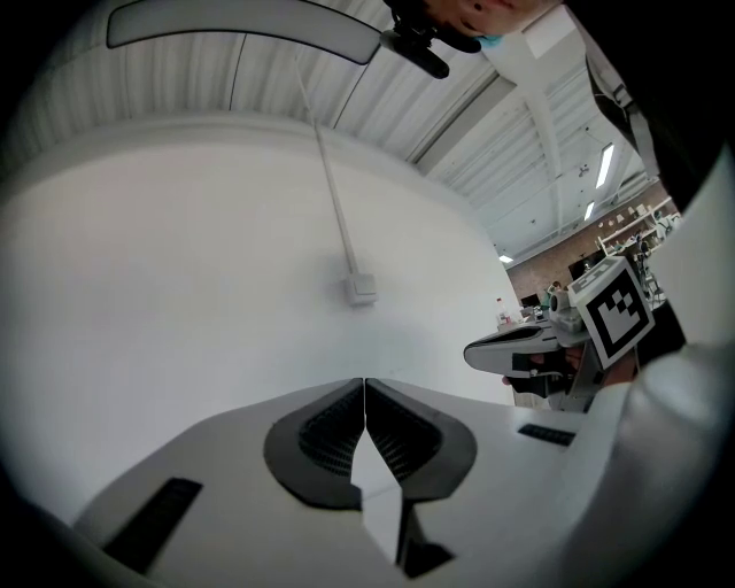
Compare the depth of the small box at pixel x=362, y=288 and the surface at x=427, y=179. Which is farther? surface at x=427, y=179
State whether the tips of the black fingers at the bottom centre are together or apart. The tips of the fingers are together.
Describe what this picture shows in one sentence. A fisheye view from a gripper shows its black ribbed fingers in front of a plain white wall, with another gripper-like device bearing a black-and-white square marker on the right and part of a person's face at the top.
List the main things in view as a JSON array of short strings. ["black ribbed gripper fingers", "white wall", "white wall box", "thin vertical conduit", "corrugated ceiling", "ceiling lights", "black-and-white square marker", "second gripper-like device", "part of a person's face", "cluttered shelves"]
